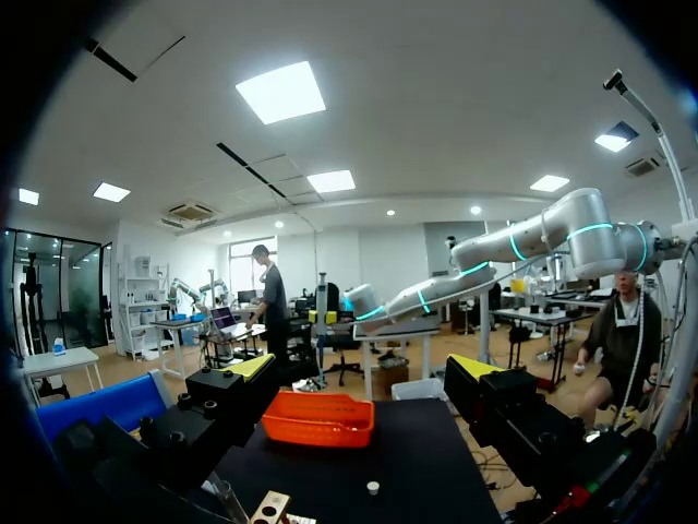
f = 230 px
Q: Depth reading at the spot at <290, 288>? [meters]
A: about 5.41 metres
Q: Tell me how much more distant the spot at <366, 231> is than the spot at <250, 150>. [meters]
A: about 3.40 metres
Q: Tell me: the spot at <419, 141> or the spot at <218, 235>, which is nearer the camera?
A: the spot at <419, 141>
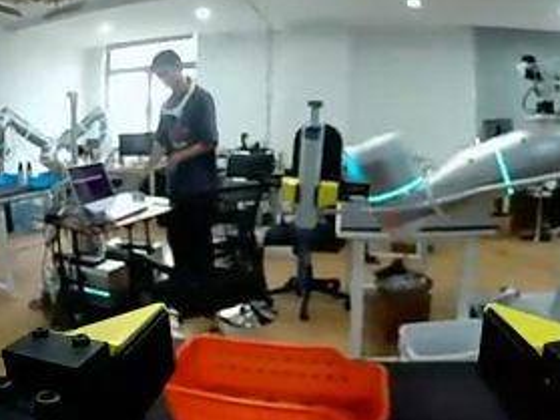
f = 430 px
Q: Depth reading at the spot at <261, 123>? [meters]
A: about 5.31 metres
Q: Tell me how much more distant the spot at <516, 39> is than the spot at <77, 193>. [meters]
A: about 2.50 metres
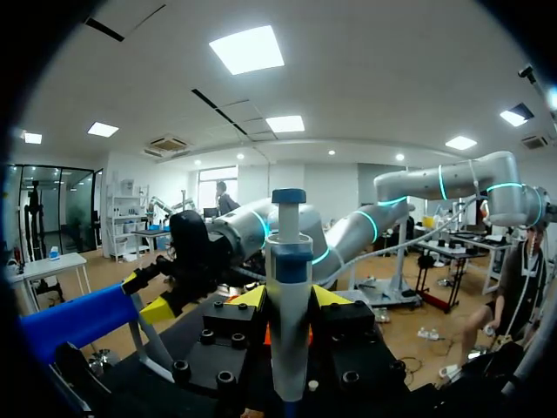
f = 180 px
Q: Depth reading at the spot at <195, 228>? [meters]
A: about 0.23 metres
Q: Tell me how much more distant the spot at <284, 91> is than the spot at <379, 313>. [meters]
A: about 0.35 metres
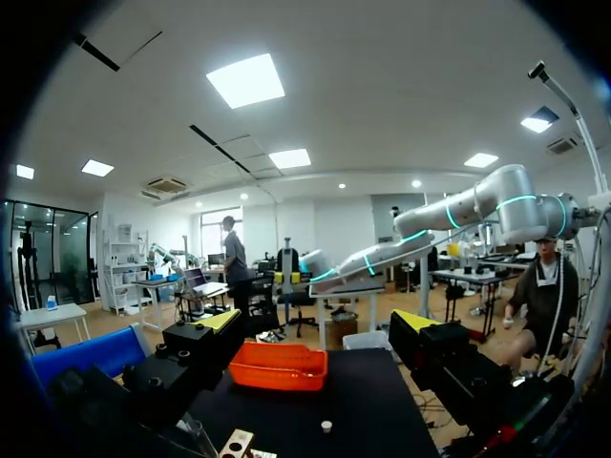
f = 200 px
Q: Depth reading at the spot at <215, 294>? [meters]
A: about 1.88 metres
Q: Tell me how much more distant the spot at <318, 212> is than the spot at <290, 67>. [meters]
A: about 4.16 metres
